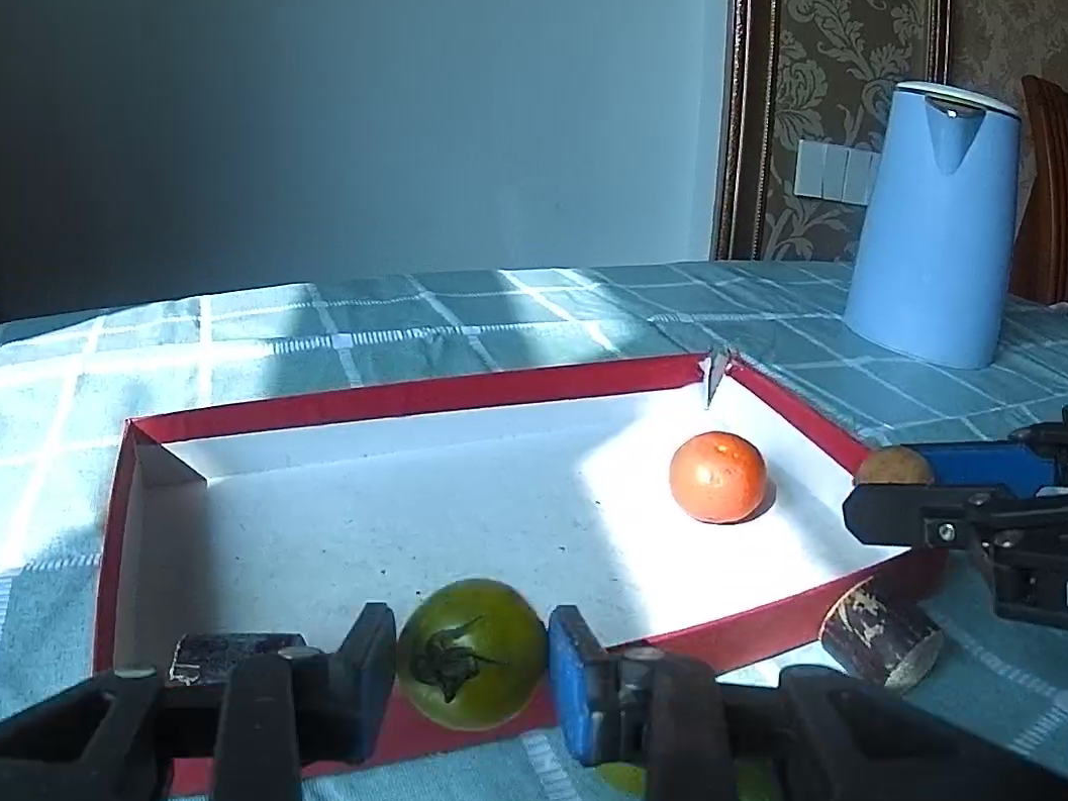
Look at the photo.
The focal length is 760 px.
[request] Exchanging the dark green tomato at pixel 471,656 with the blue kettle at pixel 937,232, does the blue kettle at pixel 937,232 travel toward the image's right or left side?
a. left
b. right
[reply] a
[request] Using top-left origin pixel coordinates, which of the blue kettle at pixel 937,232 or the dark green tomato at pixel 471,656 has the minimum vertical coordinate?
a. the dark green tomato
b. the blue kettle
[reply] b
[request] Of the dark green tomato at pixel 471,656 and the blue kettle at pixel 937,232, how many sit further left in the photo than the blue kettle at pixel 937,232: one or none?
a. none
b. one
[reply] b
